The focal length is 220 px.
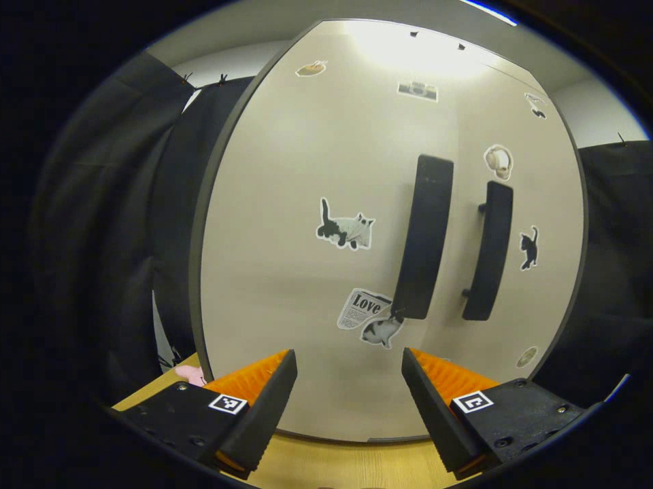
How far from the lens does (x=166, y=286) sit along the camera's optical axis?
696 mm

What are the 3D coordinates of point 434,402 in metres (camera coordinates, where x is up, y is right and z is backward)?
(-0.084, 0.047, -0.065)

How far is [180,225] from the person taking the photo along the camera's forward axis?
0.72 m

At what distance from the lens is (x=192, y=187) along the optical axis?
72.7 centimetres

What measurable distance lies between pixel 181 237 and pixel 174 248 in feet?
0.19

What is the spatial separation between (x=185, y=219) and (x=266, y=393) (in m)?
0.86

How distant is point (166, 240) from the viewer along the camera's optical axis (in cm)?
69.2

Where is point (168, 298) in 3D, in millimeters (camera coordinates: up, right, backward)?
(-244, -662, -700)

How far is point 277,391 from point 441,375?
0.311 feet

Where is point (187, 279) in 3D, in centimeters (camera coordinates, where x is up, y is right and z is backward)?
(-15.4, -56.6, -74.1)

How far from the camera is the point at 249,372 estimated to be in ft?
0.34

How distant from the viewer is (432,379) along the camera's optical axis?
88 mm

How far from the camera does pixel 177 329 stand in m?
0.71

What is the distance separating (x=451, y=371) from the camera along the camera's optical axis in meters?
0.09

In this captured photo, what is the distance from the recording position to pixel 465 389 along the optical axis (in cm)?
6.8
